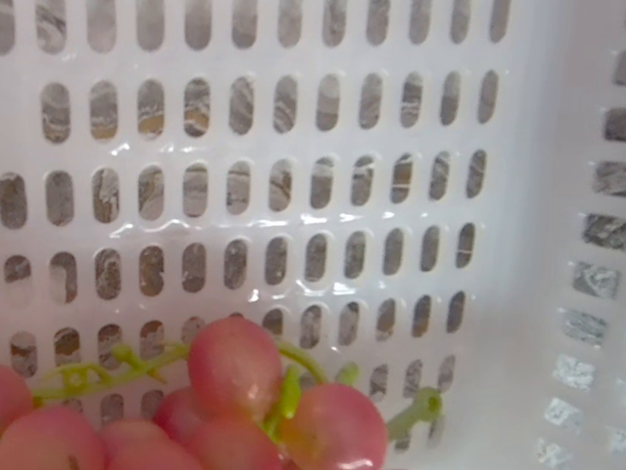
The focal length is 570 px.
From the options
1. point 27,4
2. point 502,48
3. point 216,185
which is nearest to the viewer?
point 27,4

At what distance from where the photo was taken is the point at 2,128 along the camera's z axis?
99 millimetres

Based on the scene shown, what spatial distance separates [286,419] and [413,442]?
0.06m

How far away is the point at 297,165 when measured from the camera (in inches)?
5.16

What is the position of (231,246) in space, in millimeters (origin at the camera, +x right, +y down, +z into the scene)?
(-18, 2, 129)

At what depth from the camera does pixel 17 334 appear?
109 millimetres

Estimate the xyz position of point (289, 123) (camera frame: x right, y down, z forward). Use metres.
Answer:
(-0.006, -0.022, 0.128)

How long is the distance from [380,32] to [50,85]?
70 millimetres

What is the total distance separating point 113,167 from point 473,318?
0.10m

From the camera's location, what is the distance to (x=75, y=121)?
0.11 m

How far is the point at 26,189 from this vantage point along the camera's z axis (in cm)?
10.4

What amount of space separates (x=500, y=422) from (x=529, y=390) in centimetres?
1.4

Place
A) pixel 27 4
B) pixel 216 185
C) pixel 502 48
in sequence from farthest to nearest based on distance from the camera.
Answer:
pixel 502 48, pixel 216 185, pixel 27 4

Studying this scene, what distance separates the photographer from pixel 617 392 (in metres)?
0.15

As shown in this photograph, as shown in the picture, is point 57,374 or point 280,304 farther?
point 280,304

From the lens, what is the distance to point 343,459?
0.11 metres

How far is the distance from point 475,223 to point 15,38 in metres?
0.11

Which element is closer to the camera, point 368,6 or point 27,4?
point 27,4

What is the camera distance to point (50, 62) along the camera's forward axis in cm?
10.1

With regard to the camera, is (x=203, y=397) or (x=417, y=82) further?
(x=417, y=82)

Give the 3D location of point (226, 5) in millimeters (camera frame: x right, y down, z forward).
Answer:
(-18, -42, 116)

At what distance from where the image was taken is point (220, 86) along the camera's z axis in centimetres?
11.9
